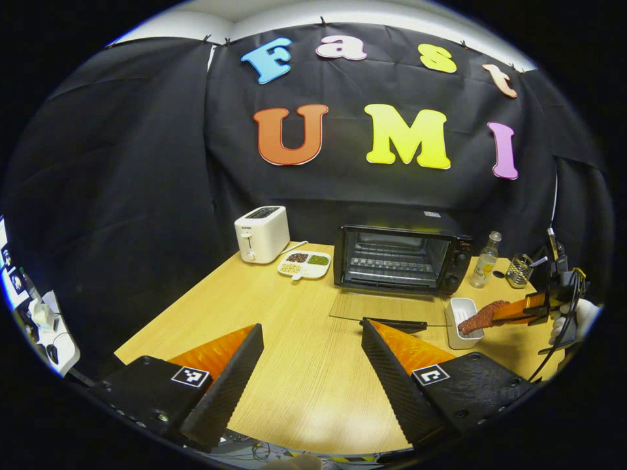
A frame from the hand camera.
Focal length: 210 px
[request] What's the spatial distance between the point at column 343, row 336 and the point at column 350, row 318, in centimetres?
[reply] About 6.1 cm apart.
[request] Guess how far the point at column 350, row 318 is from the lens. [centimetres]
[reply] It's about 43.8 cm away.
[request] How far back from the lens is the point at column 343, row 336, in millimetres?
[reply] Estimated at 386 mm.
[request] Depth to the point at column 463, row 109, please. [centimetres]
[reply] Close to 53.1 cm.
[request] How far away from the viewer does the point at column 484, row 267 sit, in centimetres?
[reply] 44.1 cm from the camera.
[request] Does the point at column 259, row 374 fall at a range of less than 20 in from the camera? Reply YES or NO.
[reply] YES
